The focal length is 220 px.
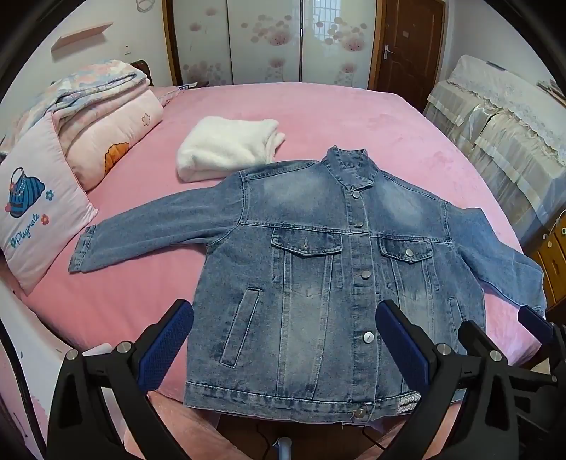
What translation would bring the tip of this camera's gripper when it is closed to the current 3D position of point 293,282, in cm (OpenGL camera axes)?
(2.0, -3.8, -23.3)

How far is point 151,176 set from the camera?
593mm

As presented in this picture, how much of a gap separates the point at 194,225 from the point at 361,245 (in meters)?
0.34

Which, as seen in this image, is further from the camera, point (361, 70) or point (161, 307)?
point (361, 70)

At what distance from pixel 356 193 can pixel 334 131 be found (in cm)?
37.7

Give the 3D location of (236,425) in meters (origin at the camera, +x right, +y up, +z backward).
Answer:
(-0.072, -0.296, -0.250)

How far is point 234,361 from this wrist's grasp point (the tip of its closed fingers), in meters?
0.22

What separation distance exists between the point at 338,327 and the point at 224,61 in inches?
100.53

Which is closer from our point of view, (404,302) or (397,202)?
(404,302)

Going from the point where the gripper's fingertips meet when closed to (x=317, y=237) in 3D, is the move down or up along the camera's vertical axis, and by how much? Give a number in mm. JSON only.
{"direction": "up", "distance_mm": 40}

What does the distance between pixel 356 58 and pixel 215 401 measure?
101.59 inches

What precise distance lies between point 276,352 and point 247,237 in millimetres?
218

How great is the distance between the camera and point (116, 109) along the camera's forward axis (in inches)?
23.13

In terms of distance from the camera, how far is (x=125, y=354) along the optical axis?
0.201ft

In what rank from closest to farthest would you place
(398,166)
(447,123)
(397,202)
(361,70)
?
(397,202), (398,166), (447,123), (361,70)

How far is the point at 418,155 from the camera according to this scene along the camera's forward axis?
2.111 feet

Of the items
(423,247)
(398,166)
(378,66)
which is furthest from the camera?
(378,66)

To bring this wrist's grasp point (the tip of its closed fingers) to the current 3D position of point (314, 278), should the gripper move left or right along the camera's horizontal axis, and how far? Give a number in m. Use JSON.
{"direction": "right", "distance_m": 0.056}

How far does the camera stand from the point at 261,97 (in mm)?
1065

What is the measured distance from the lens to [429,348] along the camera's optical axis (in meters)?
0.06

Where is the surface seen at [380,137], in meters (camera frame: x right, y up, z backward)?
(0.381, 0.393, -0.713)

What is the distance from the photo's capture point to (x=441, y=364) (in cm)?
5.4

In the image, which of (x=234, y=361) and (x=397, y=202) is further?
(x=397, y=202)

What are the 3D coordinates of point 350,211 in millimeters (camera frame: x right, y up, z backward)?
(152, 62, -463)

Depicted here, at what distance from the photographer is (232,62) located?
169.3cm

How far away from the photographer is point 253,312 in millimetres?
331

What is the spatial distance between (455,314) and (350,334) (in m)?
0.22
